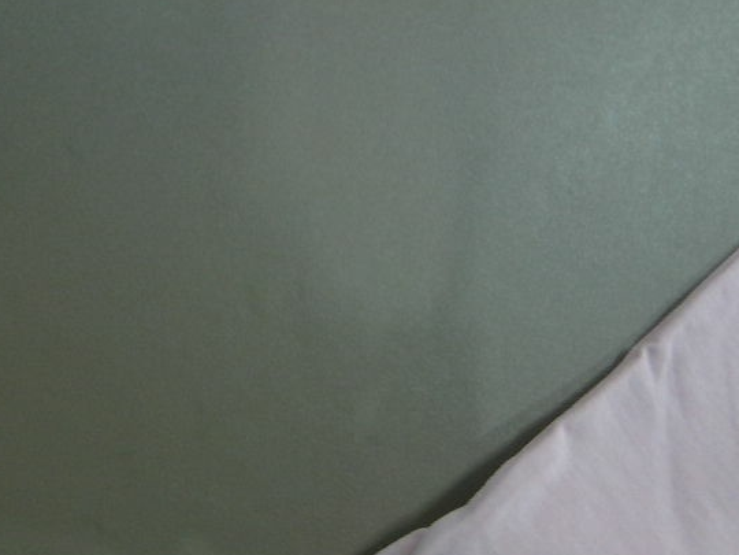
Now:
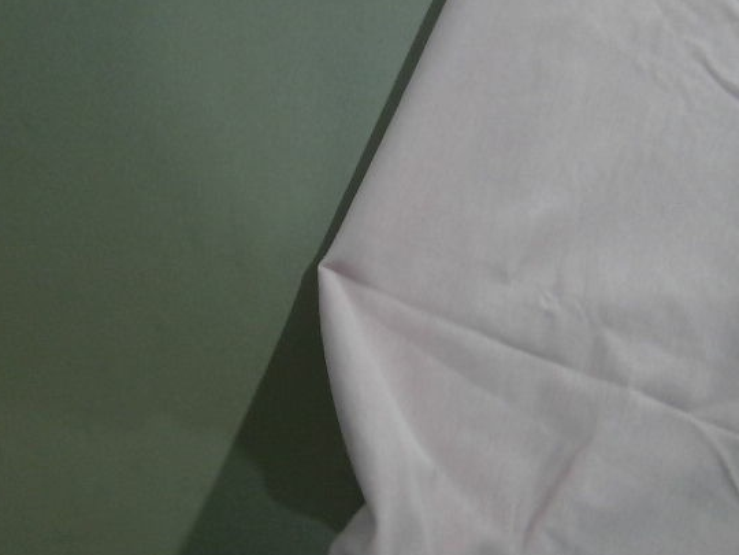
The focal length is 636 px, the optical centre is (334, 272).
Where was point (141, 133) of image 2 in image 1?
[201, 166]
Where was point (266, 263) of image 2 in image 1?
[334, 336]
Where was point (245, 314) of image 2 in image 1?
[303, 397]
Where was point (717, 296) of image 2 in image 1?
out of view
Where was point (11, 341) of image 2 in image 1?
[16, 406]
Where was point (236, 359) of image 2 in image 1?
[286, 453]
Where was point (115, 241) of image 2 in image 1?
[156, 294]
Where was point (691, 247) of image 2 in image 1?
out of view
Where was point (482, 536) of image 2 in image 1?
out of view
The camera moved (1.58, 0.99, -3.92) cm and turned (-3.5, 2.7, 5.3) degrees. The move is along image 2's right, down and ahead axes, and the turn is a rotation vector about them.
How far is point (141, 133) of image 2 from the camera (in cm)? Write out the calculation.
Same point in image 1: (201, 166)
Lens distortion: small
Without the rotation = (201, 166) rotated by (3.5, -2.7, -5.3) degrees = (156, 139)
Parallax in x = 156 - 141 = 15 px
Pixels from centre = 156 - 334 = -178 px
Depth = (focal length × move right - pixels from centre × move ahead) / parallax = (636 × 1.58 - (-178) × (-3.92)) / 15 = (1004.88 - 697.76) / 15 = 307.12 / 15 = 20.5 cm
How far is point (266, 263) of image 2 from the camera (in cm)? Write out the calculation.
Same point in image 1: (334, 336)
Lens distortion: small
Without the rotation = (334, 336) rotated by (3.5, -2.7, -5.3) degrees = (308, 298)
Parallax in x = 308 - 266 = 42 px
Pixels from centre = 308 - 334 = -26 px
Depth = (focal length × move right - pixels from centre × move ahead) / parallax = (636 × 1.58 - (-26) × (-3.92)) / 42 = (1004.88 - 101.92) / 42 = 902.96 / 42 = 21.5 cm
